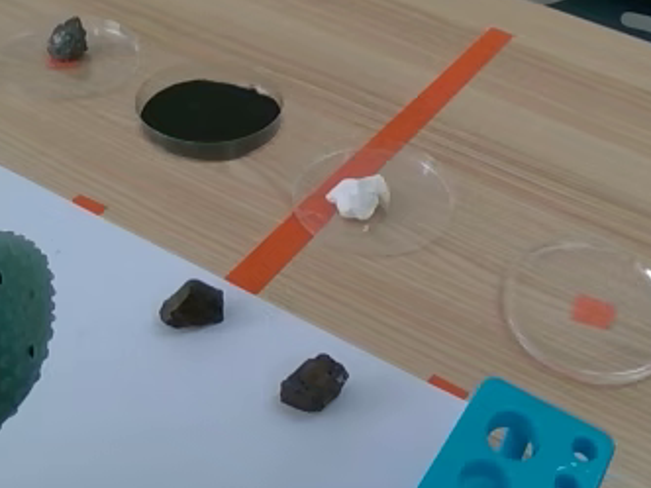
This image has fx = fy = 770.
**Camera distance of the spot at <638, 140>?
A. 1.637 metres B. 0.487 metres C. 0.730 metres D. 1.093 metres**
B

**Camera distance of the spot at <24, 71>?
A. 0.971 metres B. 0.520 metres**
B

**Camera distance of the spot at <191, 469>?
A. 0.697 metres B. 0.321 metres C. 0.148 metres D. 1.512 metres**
B

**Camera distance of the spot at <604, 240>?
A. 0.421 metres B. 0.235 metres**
A

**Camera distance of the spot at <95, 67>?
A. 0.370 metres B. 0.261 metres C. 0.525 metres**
C

